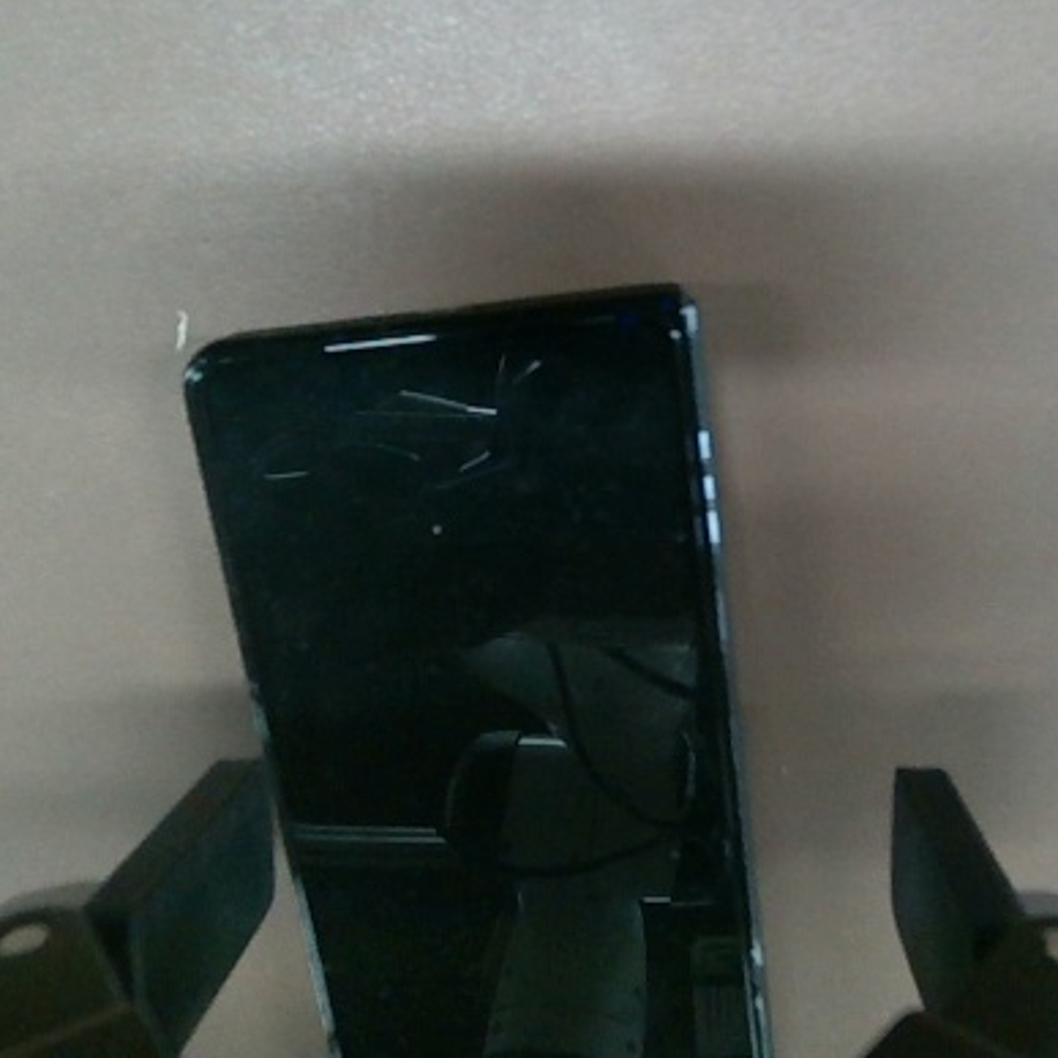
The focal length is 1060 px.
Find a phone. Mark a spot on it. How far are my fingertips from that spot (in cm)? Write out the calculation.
Where the fingertips would meet: at (591, 792), depth ≈ 16.4 cm
Phone: at (464, 500), depth ≈ 14.2 cm
Forward = object depth - fingertip depth = 14.2 - 16.4 = -2.2 cm
Right of the fingertips ≈ -1.6 cm
Down from the fingertips ≈ -4.7 cm
Total distance = √(forward² + right² + down²) = √((-2.2)² + (-1.6)² + (-4.7)²) = 5.4 cm
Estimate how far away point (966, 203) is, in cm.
14.7
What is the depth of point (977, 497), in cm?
15.8
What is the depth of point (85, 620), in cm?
16.1
